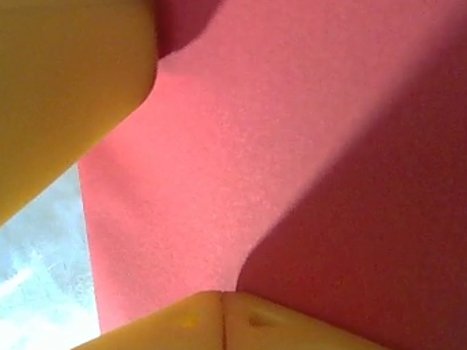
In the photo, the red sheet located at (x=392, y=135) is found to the right of the gripper.
